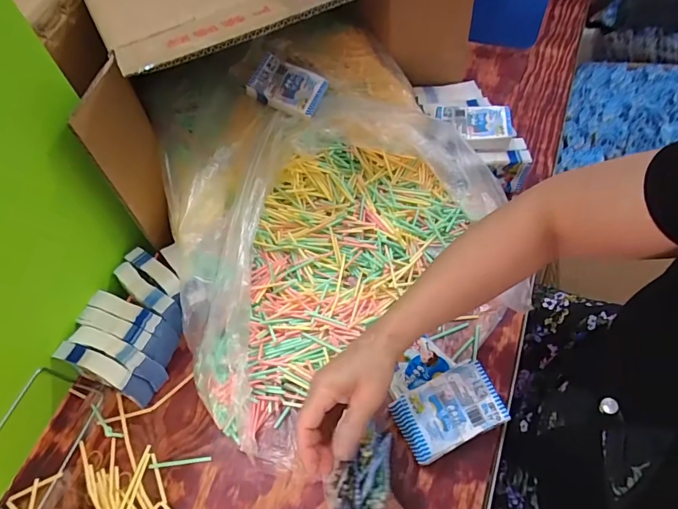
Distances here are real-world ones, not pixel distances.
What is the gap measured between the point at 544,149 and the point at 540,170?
5.9cm

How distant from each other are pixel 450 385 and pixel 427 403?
0.034 metres

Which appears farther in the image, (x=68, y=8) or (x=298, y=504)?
(x=68, y=8)

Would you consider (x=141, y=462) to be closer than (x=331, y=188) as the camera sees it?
Yes

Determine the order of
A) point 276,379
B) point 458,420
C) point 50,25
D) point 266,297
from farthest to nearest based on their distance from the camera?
point 50,25, point 266,297, point 276,379, point 458,420

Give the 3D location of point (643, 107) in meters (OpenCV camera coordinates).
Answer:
(0.640, -0.309, 0.879)

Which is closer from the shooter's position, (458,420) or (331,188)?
(458,420)

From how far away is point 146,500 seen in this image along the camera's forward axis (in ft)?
1.521

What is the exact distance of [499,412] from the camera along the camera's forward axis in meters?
0.457

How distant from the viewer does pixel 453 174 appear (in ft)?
1.910

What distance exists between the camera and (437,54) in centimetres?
75.1

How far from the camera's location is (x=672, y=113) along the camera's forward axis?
85.4 centimetres

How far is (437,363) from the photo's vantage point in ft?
1.693

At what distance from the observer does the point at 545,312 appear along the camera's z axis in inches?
23.71

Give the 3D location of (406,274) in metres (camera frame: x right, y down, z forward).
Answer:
(0.094, 0.027, 0.577)

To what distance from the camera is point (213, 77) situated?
2.104 feet

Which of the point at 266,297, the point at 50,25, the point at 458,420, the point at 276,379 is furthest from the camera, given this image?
the point at 50,25

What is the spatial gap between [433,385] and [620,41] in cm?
96.5

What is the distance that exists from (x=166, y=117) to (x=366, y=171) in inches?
12.01

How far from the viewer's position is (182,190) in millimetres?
558

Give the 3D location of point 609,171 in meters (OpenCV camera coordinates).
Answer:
(0.237, -0.073, 0.366)

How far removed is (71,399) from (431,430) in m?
0.453

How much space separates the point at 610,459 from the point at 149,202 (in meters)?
0.545
